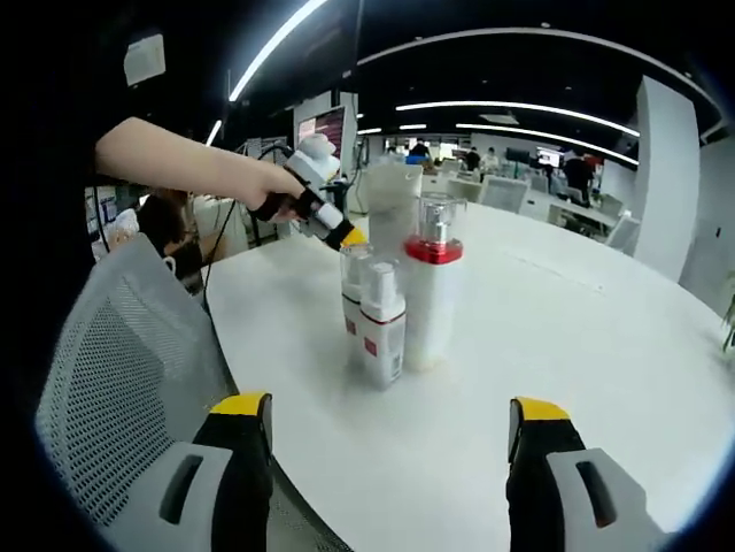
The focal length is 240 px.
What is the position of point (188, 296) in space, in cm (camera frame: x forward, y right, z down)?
(28.9, -30.5, 1.5)

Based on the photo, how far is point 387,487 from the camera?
0.432ft

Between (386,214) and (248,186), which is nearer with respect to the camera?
(386,214)

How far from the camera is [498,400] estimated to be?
0.641 ft

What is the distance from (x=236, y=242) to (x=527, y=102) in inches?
209.07

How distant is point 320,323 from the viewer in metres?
0.302

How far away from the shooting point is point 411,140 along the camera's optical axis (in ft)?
15.754

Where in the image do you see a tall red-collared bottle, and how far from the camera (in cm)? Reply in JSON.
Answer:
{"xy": [432, 301], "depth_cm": 18.8}

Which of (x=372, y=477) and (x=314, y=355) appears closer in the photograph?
(x=372, y=477)

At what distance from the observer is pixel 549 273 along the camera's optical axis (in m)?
0.443

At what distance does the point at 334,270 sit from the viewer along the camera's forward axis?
0.438 m

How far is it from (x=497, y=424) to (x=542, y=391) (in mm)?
70

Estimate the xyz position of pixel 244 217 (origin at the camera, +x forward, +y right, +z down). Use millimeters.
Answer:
(1614, -1090, -534)

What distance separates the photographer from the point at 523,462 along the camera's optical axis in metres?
0.053

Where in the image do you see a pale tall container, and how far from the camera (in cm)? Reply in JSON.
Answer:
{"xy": [391, 205], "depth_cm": 19.9}

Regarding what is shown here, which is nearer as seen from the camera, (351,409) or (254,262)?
(351,409)

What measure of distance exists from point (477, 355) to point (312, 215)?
0.267 m

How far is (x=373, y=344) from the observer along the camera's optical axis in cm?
18.9

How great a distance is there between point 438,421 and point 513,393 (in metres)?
0.086
